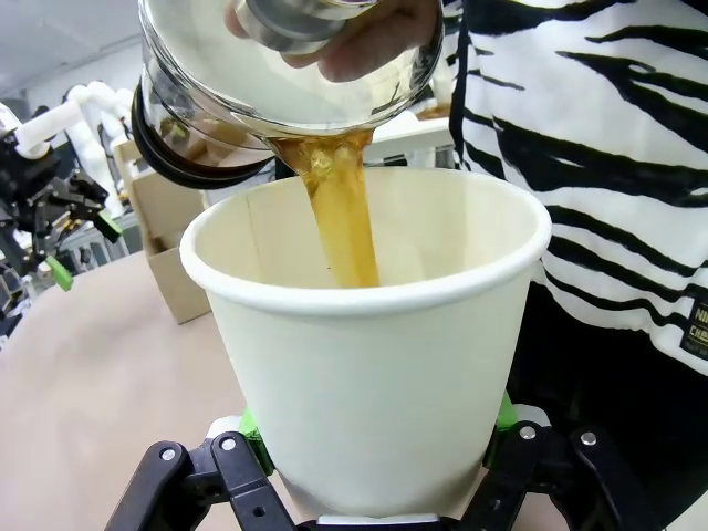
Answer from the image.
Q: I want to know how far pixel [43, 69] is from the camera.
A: 3.9 meters
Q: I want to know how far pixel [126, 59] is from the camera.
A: 4.7 meters
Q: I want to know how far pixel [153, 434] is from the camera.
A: 0.3 meters
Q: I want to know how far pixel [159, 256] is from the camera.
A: 0.4 meters
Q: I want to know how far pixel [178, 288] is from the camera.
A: 0.4 meters
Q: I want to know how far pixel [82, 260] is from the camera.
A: 1.9 meters
